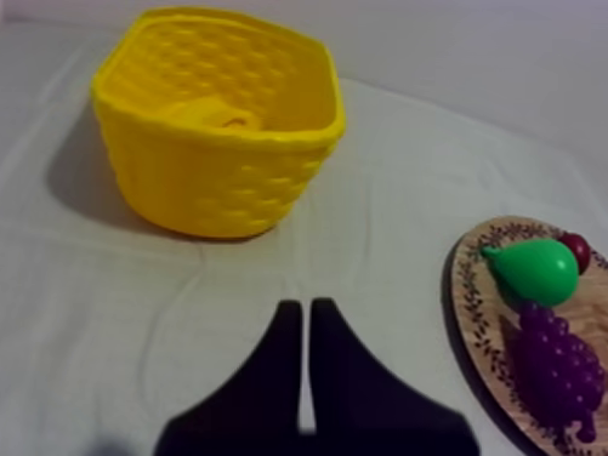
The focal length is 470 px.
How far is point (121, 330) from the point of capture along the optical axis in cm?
30.1

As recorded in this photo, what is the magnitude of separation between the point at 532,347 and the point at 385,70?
0.51m

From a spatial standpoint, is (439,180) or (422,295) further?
(439,180)

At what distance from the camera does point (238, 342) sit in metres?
0.32

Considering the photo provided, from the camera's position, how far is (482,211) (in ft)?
1.78

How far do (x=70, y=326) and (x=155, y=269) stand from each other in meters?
0.08

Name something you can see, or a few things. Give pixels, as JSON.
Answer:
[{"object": "banana", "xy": [215, 114]}]

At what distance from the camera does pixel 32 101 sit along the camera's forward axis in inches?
18.74

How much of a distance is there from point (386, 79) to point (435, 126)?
0.11 metres

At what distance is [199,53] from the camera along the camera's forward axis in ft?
1.56

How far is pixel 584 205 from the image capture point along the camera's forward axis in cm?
64.9

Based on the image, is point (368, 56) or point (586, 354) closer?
point (586, 354)

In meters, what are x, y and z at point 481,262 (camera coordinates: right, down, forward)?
(0.177, 0.034, 0.447)

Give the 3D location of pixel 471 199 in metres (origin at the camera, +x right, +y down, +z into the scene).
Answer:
(0.207, -0.036, 0.557)

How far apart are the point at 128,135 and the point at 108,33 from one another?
1.539 feet

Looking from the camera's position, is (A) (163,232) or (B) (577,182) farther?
(B) (577,182)

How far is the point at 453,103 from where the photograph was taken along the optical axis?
0.75 m

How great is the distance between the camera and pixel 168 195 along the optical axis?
34.2 cm
